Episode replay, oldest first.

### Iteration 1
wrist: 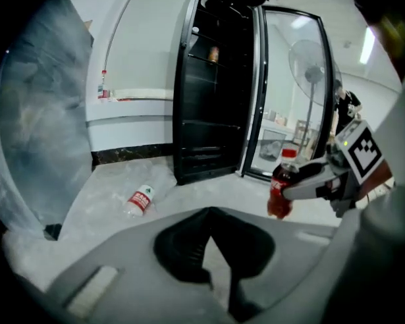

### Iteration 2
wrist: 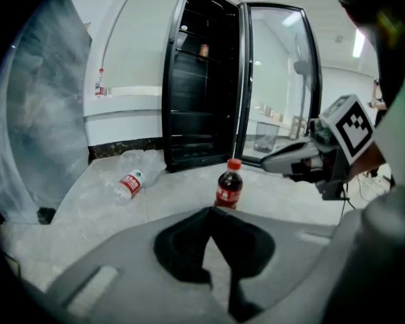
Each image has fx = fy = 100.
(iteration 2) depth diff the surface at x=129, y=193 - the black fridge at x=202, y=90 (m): -0.35
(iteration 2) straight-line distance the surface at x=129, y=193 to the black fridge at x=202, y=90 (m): 0.72

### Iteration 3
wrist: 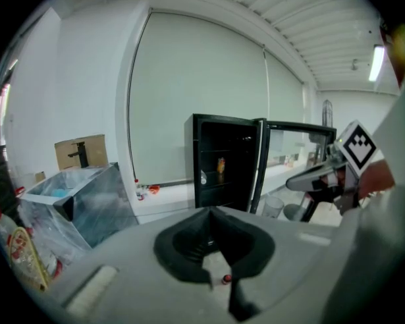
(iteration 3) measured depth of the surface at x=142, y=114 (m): 0.74
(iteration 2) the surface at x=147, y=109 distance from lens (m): 0.56
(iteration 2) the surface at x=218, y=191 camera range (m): 0.22
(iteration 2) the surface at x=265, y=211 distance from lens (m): 0.26
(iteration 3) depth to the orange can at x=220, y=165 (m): 0.75
